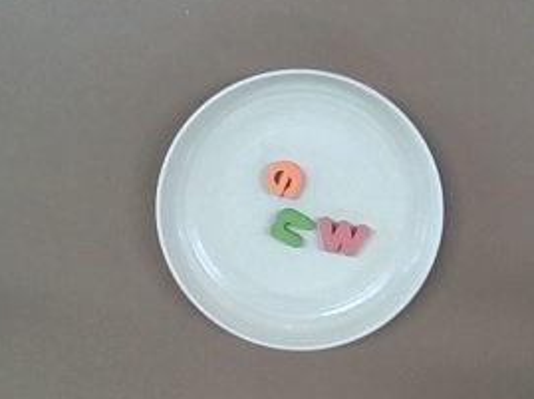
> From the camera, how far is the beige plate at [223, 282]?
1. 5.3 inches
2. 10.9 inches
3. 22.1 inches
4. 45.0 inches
3
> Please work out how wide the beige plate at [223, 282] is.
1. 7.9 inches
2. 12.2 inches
1
